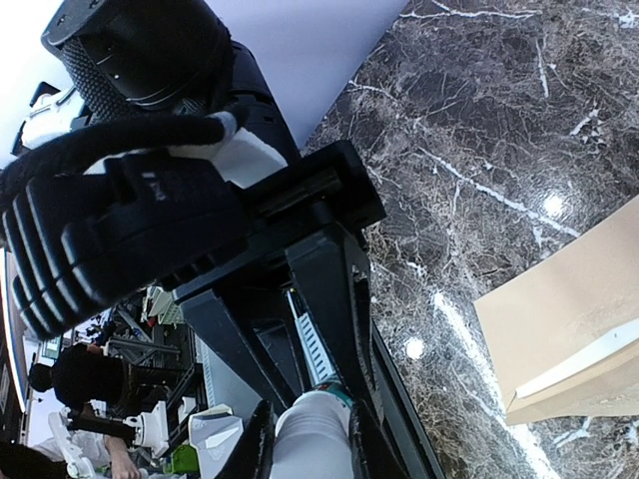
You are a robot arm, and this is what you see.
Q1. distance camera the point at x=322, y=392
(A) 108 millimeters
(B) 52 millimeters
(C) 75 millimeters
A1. (A) 108 millimeters

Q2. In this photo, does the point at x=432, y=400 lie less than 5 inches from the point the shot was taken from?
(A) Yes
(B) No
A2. (B) No

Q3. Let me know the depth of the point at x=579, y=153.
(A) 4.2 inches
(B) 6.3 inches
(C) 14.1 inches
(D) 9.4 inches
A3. (D) 9.4 inches

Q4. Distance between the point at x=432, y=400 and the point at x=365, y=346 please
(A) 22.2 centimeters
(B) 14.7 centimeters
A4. (A) 22.2 centimeters

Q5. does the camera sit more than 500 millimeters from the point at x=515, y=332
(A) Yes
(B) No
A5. (B) No

